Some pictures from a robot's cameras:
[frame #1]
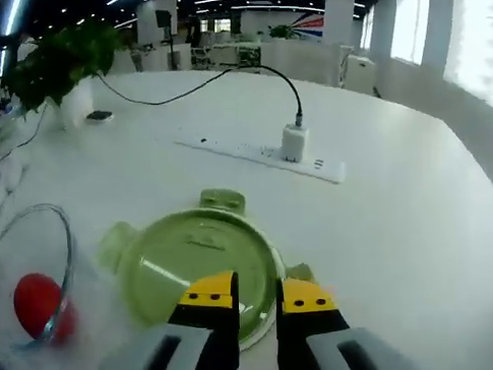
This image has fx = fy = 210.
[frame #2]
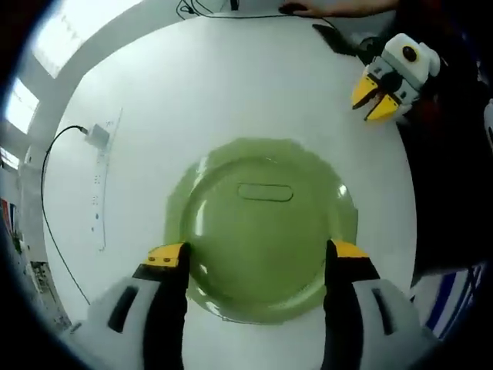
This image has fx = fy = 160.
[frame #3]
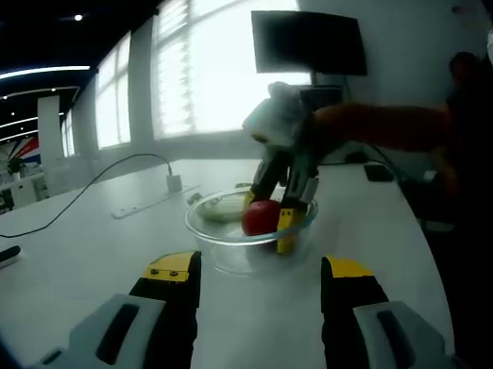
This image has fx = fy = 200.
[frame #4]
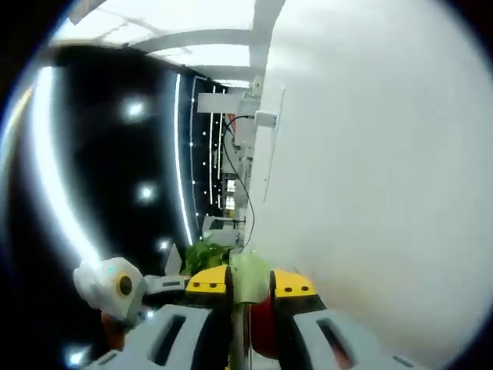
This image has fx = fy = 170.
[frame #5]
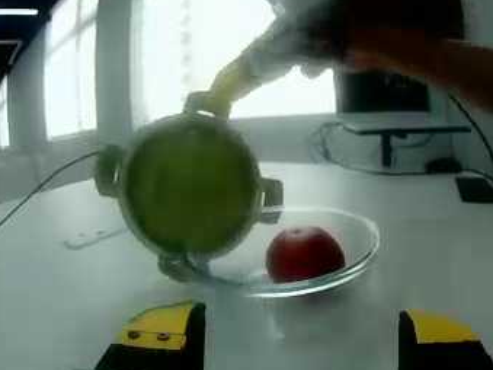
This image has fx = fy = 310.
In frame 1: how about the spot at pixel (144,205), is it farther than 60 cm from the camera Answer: No
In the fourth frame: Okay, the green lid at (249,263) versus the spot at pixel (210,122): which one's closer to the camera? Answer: The green lid at (249,263) is the nearer one.
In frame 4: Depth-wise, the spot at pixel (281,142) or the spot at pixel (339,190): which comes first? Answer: The spot at pixel (339,190), I think.
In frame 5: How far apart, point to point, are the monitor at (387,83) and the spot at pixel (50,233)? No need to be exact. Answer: It's about 107 cm.
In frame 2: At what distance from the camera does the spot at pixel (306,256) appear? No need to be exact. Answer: Depth: 11 cm.
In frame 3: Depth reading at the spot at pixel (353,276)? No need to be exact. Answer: I'd estimate 8 cm.
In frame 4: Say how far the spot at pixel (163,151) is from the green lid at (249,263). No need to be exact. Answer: Best guess: 415 cm.
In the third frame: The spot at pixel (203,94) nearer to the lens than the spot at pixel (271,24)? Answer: No
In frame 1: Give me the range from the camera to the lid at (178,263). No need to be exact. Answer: About 19 cm.
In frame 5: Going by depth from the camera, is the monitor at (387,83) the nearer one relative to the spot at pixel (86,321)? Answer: No
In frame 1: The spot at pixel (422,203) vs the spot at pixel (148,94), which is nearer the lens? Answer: The spot at pixel (422,203).
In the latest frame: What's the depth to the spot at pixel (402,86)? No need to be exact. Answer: The depth is 96 cm.
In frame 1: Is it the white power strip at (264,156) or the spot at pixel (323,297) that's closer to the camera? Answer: Should be the spot at pixel (323,297).
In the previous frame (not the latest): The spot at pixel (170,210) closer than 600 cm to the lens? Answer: Yes
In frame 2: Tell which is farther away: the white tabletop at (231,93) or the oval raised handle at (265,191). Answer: The white tabletop is further away.
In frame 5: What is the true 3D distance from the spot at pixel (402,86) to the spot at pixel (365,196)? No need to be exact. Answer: They're about 62 cm apart.
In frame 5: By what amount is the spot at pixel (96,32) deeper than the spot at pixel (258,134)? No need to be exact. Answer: 94 cm behind.
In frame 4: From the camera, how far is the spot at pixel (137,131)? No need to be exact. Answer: Depth: 270 cm.
